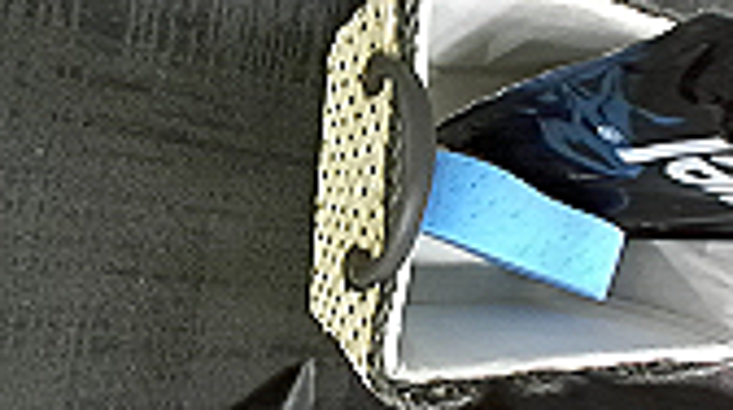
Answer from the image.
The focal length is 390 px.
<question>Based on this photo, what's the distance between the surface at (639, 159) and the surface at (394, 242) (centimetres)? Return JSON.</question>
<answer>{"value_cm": 20.1}</answer>
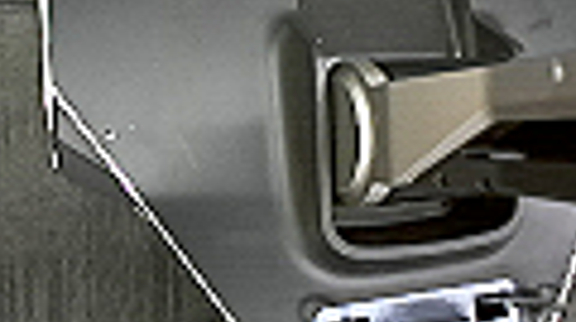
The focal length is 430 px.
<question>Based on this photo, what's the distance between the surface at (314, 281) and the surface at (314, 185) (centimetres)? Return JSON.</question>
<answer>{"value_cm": 9.1}</answer>
